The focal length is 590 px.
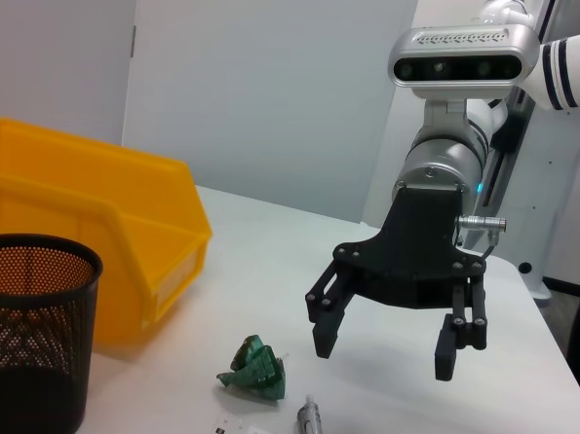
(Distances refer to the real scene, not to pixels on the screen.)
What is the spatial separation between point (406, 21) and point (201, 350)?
0.61m

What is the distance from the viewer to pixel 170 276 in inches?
18.21

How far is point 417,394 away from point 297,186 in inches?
20.61

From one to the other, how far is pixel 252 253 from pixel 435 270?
1.114 feet

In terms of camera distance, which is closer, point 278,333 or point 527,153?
point 278,333

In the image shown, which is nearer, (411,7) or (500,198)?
(411,7)

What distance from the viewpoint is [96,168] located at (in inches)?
21.19

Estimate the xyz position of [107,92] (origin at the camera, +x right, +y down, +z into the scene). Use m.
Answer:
(-0.253, -0.173, 0.827)

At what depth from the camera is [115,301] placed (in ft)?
1.41

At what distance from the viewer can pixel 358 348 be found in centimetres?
52.4

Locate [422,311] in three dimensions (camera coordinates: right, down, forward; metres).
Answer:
(0.138, 0.099, 0.621)

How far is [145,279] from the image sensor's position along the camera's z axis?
1.377 feet

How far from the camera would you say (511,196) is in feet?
6.66

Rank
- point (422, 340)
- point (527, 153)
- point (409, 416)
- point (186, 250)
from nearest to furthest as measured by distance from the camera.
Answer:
point (409, 416), point (186, 250), point (422, 340), point (527, 153)

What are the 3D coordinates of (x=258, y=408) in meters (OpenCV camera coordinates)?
(-0.022, 0.136, 0.420)

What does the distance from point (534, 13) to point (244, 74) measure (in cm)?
141.3

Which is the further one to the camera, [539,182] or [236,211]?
[539,182]

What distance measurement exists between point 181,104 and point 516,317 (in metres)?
0.55

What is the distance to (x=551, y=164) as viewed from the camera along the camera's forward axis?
199.0cm

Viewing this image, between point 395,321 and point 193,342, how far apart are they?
211 millimetres

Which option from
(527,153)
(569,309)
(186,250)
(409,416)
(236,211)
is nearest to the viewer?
(409,416)

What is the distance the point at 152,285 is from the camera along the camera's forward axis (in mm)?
429

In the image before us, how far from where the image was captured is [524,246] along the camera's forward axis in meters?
2.10
